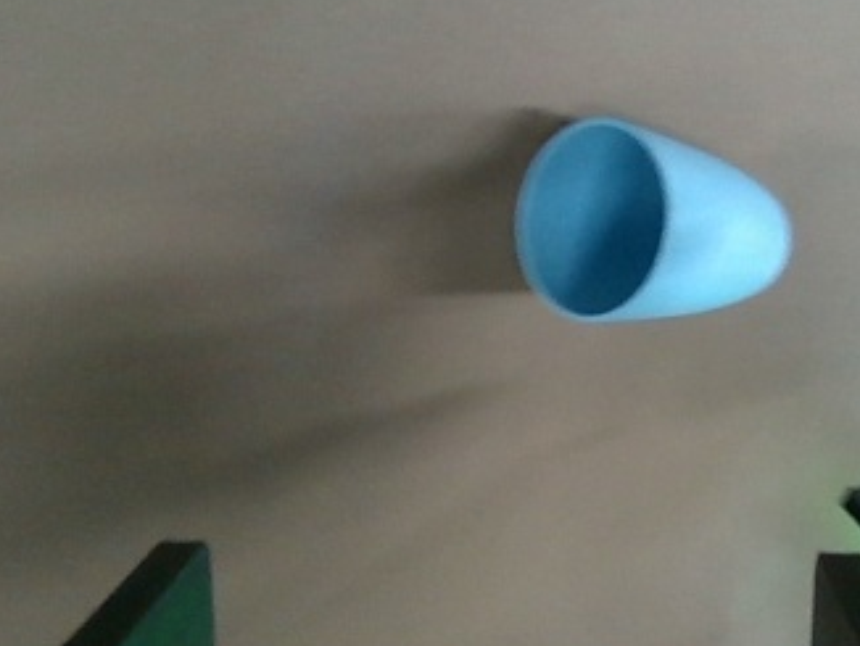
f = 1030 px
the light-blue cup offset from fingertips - 38 mm to the right, 36 mm up, 284 mm forward.
